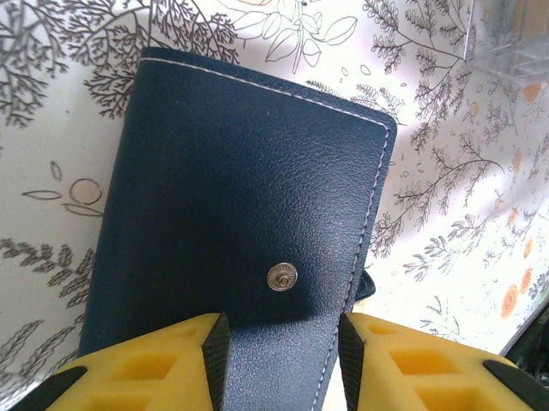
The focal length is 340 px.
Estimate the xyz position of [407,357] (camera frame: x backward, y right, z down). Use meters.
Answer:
(-0.070, 0.027, 0.032)

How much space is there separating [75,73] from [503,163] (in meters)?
0.280

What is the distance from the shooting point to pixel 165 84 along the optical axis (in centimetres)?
7.7

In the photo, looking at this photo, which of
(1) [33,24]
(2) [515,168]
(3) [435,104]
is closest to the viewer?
(1) [33,24]

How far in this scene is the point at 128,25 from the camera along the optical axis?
89 mm

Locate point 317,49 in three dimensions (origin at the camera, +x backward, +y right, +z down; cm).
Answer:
(-12.8, 1.5, -6.0)

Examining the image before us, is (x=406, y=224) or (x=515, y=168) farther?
(x=515, y=168)

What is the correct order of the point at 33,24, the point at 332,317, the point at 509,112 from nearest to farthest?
the point at 33,24 < the point at 332,317 < the point at 509,112

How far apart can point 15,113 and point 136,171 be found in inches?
1.23

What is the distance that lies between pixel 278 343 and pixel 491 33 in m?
0.228

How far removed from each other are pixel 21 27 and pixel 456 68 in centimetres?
20.1

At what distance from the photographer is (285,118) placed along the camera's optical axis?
8.5 cm

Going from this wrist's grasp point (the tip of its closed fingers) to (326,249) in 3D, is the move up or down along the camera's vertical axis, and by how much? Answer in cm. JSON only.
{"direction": "up", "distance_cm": 2.2}

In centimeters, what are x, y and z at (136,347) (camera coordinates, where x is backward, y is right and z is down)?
(-7.1, -3.0, 3.0)

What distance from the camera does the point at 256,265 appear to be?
0.090 meters

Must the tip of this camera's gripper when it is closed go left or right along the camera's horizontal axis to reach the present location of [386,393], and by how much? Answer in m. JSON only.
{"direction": "right", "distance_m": 0.017}

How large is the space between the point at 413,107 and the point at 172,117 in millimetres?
135

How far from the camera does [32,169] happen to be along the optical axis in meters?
0.082

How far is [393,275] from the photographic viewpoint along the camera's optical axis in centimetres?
18.7

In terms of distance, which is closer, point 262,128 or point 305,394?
point 262,128

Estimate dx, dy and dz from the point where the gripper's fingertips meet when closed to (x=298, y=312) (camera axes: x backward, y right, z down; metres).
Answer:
(-0.003, 0.004, -0.003)

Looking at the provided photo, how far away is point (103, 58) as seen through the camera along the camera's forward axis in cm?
8.6

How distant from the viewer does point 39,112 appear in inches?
3.17

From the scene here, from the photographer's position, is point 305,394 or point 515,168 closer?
point 305,394

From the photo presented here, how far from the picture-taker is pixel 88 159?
0.089 meters

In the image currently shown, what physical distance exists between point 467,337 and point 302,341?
0.768ft

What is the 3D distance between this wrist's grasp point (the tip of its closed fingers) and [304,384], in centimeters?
2.4
